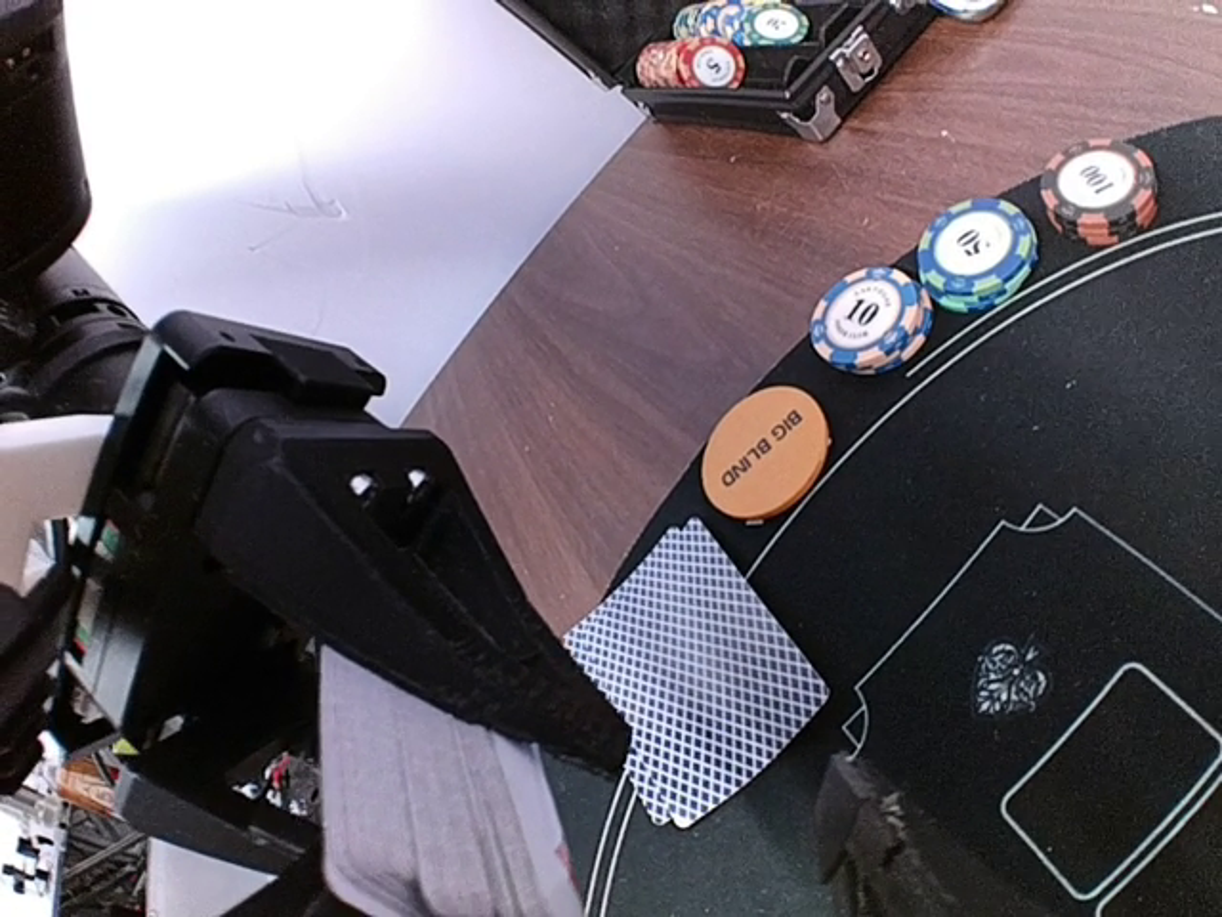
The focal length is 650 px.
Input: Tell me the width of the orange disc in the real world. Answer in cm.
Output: 4.8 centimetres
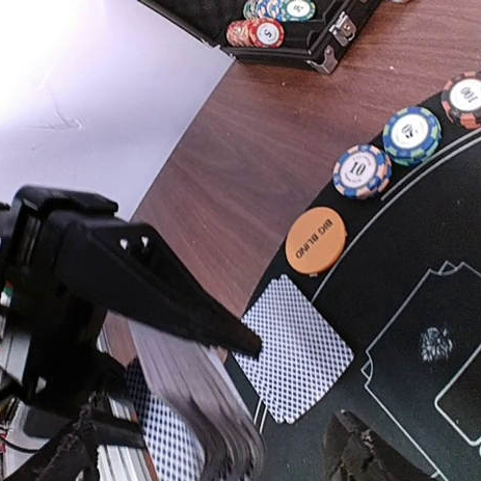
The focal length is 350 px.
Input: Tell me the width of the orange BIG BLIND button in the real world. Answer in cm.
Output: 4.8 centimetres
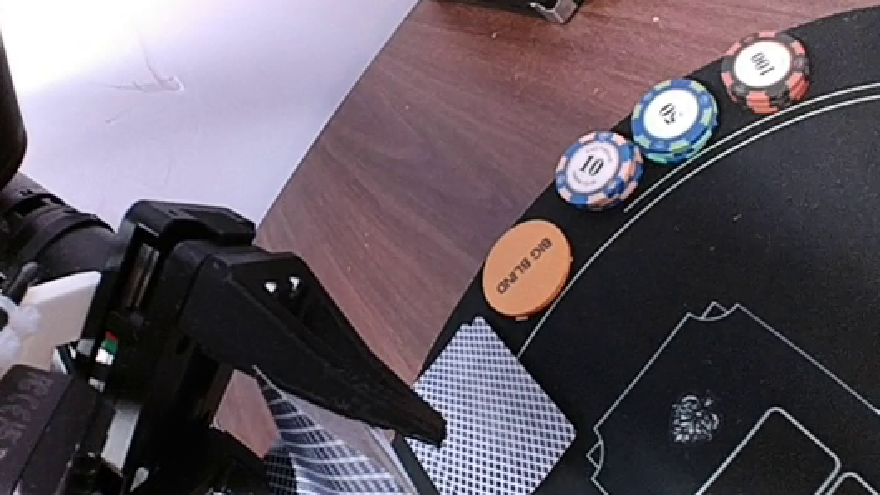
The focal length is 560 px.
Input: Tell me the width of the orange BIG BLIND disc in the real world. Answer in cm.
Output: 4.8 centimetres
